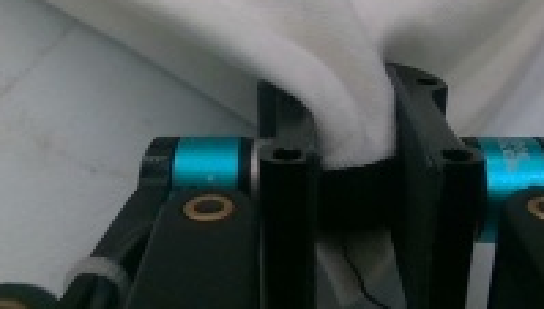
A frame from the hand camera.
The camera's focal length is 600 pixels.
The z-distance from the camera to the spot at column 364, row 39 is 0.10 m.
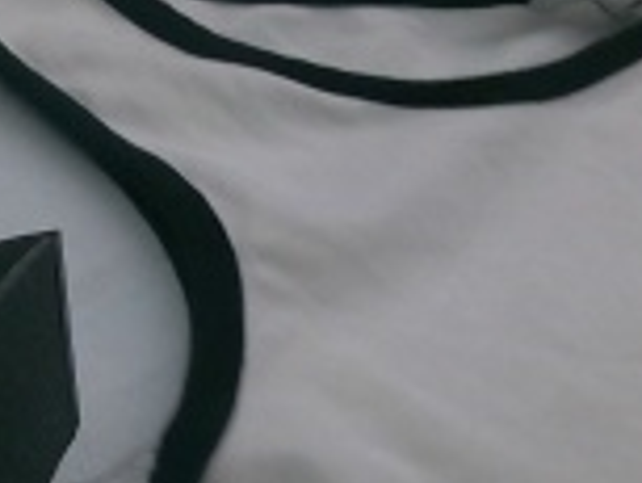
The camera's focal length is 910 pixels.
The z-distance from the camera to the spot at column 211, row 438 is 0.15 m.
